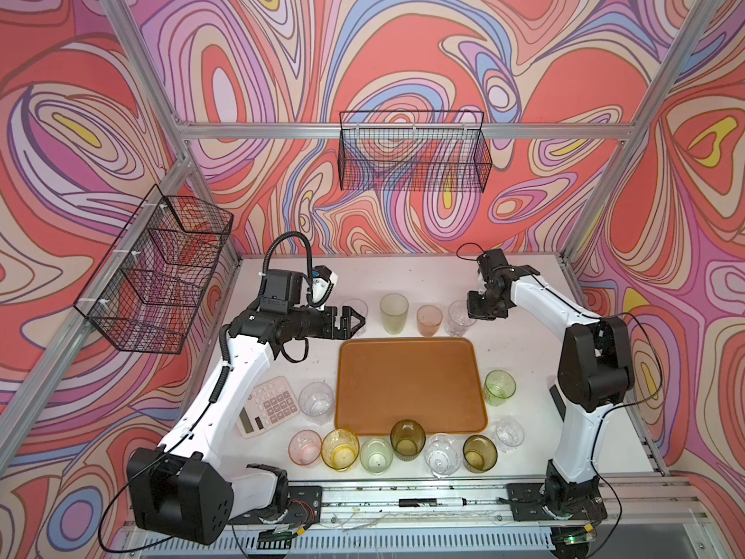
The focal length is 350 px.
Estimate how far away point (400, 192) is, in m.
1.093
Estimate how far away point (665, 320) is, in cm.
83.1
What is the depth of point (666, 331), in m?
0.824
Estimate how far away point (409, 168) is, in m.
1.025
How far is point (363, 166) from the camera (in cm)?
102.5
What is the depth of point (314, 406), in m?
0.889
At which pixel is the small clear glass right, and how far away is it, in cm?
(509, 434), 83.4 cm
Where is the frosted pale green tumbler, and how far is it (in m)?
(395, 306), 0.966 m
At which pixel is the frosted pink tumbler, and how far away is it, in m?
(429, 317), 1.018 m
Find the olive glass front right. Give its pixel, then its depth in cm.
(479, 454), 81.6 cm
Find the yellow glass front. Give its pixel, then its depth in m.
(340, 449), 0.824 m
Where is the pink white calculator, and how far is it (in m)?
(273, 402), 0.881 m
